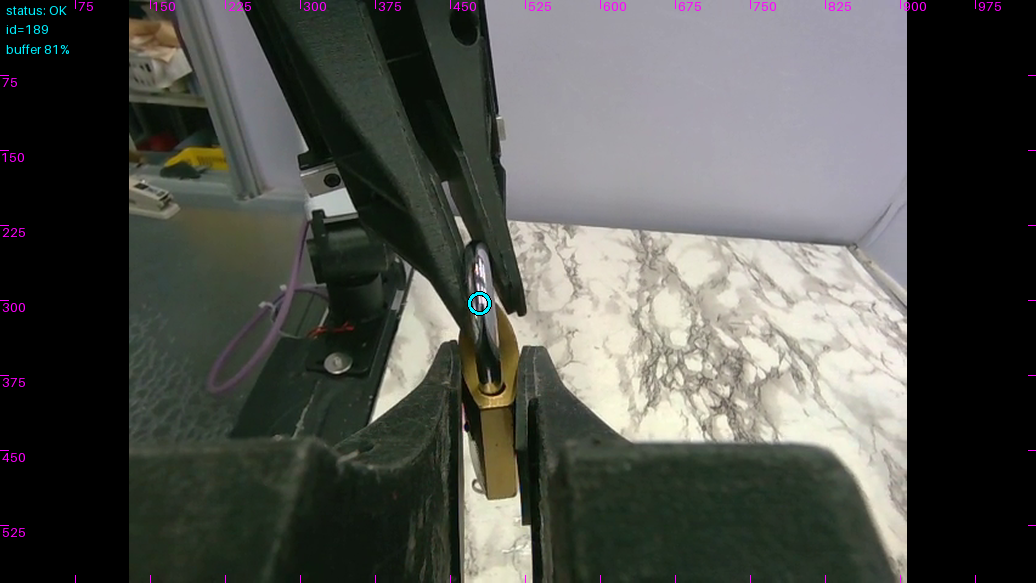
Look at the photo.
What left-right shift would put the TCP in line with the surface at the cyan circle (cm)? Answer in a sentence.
Compared with the fingertips, the surface at the cyan circle sits off to the side by 0.4cm to the left.

